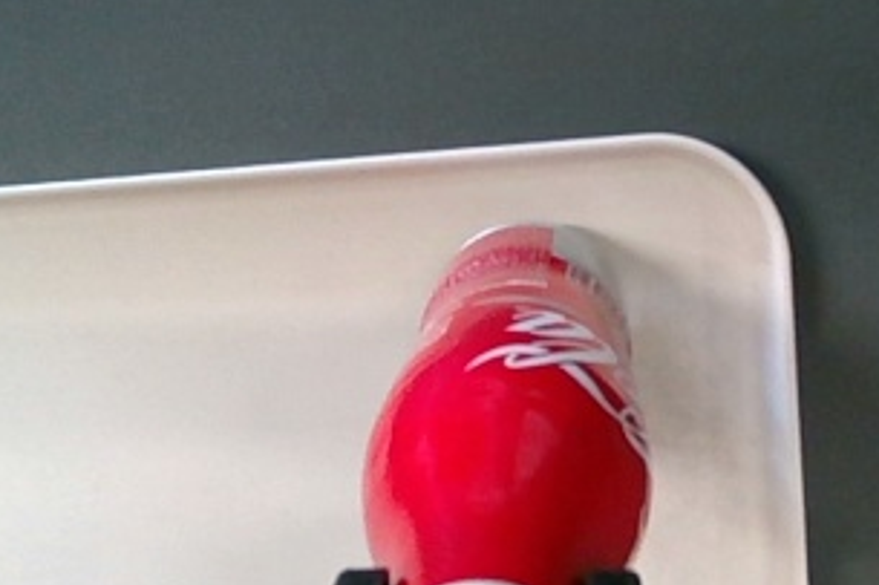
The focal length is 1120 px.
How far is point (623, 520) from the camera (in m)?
0.16
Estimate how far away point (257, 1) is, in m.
0.32
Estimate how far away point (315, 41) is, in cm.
31.9
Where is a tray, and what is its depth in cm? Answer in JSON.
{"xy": [7, 453], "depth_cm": 34.6}
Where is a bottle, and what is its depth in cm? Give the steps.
Location: (508, 488)
Edges: (372, 553), (628, 555)
Size in pixels = sqrt((628 - 372)^2 + (555 - 553)^2) = 256 px
Physical size ≈ 3.7 cm
Depth = focal length * physical size / size in pixels = 1120 * 3.7 / 256 = 16.2 cm
